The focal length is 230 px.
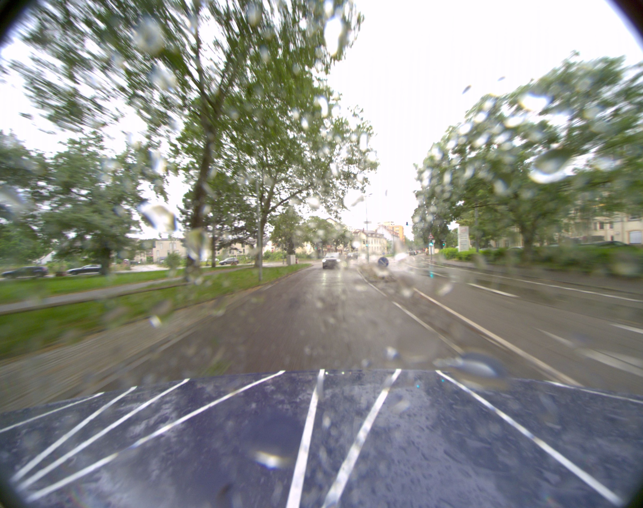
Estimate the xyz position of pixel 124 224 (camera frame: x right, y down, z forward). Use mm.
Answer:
(-23407, -3763, 26715)

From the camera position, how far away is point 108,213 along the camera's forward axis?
74.5 feet

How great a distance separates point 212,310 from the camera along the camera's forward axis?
707 centimetres

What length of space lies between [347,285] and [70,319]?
9.88m

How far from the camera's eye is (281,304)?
7.58 m

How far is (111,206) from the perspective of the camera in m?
25.0

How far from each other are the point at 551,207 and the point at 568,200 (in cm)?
75

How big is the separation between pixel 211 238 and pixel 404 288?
83.5 feet

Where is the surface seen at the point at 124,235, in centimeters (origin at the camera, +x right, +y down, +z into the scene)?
(-2172, -227, 2476)

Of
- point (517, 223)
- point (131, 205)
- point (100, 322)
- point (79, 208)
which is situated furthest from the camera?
point (131, 205)

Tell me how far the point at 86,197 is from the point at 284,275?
2411cm

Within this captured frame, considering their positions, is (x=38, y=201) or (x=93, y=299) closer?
(x=93, y=299)

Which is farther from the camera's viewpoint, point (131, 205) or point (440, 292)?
point (131, 205)

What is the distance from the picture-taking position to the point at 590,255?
39.8ft

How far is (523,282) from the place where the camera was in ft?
37.8

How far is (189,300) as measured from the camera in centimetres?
787

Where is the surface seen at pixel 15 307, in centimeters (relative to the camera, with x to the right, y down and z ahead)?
(-1048, 173, 769)

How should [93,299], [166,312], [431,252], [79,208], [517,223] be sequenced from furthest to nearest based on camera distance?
[431,252] > [79,208] > [517,223] > [93,299] > [166,312]

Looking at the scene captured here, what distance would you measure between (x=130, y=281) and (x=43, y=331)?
10947 mm

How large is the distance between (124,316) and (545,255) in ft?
75.2

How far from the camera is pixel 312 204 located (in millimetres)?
24993

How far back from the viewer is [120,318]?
577cm
